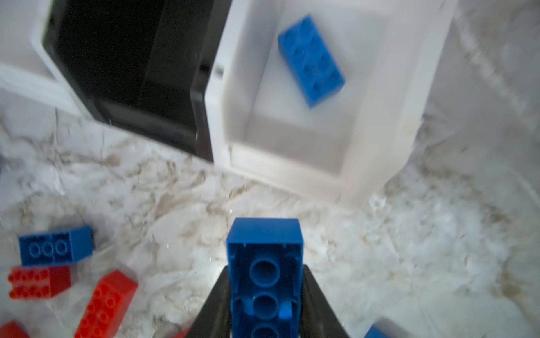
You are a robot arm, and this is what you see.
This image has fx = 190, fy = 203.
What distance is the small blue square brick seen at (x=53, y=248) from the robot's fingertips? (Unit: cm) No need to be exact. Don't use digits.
twenty-four centimetres
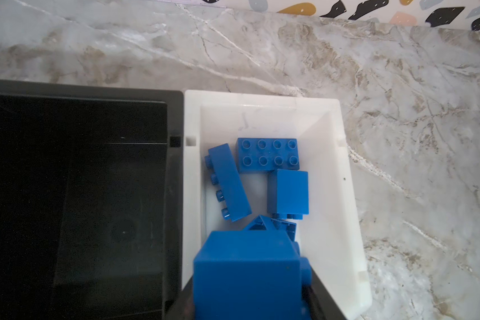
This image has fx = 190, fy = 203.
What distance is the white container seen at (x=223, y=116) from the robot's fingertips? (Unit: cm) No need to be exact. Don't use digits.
ten centimetres
